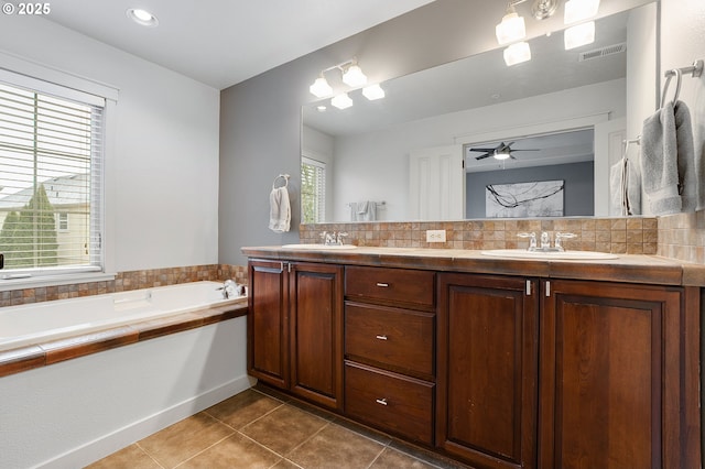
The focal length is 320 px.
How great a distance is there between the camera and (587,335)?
1171mm

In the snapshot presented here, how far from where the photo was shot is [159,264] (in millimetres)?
2844

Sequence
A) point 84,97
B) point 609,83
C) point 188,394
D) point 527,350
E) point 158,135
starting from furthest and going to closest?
point 158,135
point 84,97
point 188,394
point 609,83
point 527,350

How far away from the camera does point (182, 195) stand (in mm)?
3004

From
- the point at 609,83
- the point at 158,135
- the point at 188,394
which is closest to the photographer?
the point at 609,83

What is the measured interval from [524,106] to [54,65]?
3.09 m

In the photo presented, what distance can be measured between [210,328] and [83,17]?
2.26 meters

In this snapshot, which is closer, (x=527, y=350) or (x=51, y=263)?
(x=527, y=350)

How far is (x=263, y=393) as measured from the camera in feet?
7.45

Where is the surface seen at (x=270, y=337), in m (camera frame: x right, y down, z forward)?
(-0.54, 0.68, 2.13)

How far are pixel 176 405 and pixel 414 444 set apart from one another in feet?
4.58

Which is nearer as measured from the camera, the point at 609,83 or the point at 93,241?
the point at 609,83

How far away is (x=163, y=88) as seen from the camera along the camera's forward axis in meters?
2.85

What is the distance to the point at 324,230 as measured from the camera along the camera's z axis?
2600 mm

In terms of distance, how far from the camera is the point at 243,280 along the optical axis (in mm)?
3100

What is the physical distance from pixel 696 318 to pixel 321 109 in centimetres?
241

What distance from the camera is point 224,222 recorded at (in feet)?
10.7

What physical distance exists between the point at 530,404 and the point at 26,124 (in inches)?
132

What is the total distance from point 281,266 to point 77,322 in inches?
62.9

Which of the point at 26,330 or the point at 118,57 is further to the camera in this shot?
the point at 118,57

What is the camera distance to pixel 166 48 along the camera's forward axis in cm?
255

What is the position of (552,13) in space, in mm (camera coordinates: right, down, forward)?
(1059, -1170, 1711)

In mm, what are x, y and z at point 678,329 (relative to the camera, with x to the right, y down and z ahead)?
(1049, 307, 1041)
